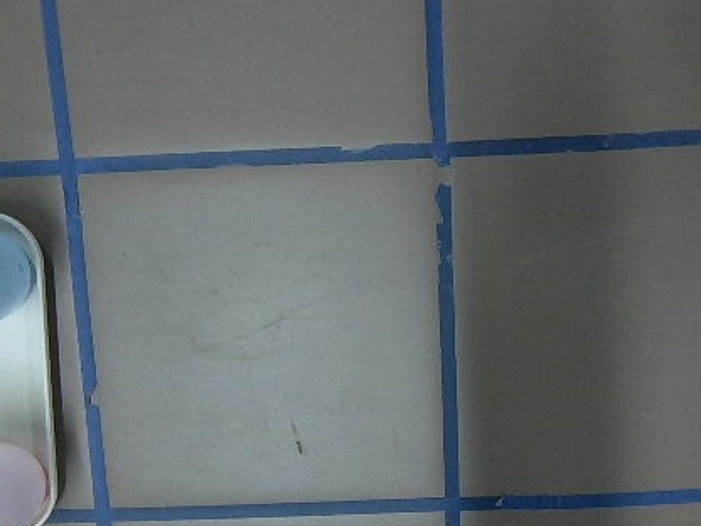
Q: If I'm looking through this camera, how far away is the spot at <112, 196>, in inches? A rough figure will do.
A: About 20 inches from the camera.
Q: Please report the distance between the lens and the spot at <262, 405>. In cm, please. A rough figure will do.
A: About 53 centimetres.
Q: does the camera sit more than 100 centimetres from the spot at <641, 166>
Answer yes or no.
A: no
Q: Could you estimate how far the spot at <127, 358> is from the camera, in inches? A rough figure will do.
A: 21 inches from the camera.
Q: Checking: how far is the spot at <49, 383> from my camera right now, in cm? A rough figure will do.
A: The camera is 53 centimetres from the spot at <49, 383>.
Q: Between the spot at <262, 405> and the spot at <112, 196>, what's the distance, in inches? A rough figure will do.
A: 7 inches or so.
